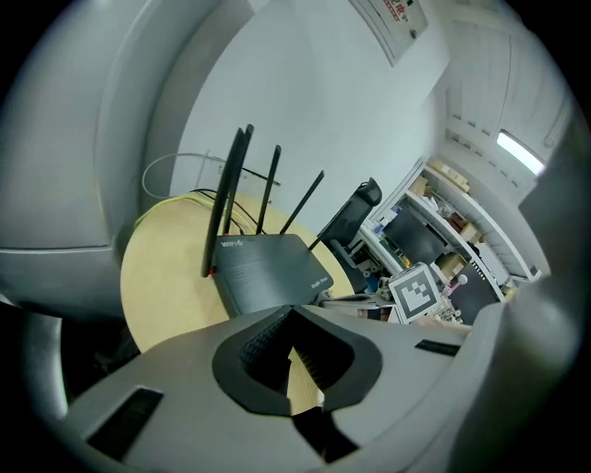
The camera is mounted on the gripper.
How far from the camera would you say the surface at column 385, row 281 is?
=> 21.1 cm from the camera.
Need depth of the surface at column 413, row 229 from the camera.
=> I'd estimate 122.1 cm.
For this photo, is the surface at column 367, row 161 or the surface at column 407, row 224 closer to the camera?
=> Should be the surface at column 367, row 161.
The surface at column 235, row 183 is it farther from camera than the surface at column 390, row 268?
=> nope
